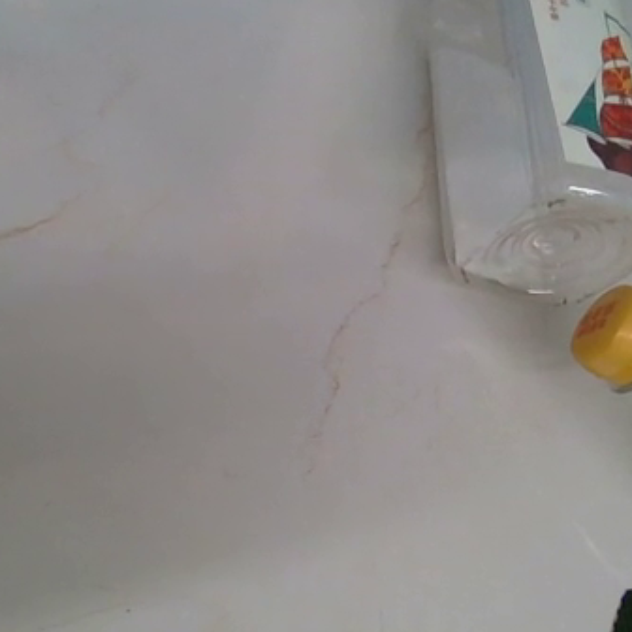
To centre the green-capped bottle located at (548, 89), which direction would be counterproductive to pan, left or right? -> left
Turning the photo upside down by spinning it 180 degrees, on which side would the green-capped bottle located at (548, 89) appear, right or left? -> left
